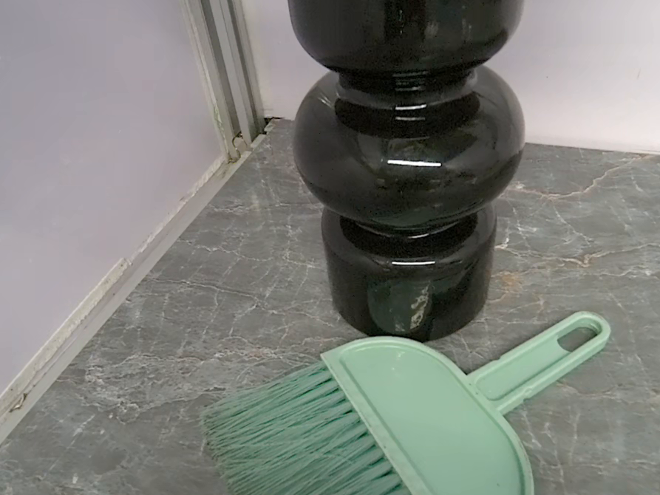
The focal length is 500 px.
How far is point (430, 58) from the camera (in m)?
0.189
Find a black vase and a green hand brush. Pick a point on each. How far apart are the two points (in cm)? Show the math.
Black vase: pixel (406, 146), depth: about 20.6 cm
Green hand brush: pixel (426, 455), depth: about 21.4 cm
Offset across the image: about 12.2 cm
Depth offset = 21.4 - 20.6 = 0.8 cm
Straight-line distance = sqrt(offset across the image^2 + depth offset^2) = sqrt(12.2^2 + 0.8^2) = 12.2 cm
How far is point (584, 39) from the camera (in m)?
0.384
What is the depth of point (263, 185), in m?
0.373
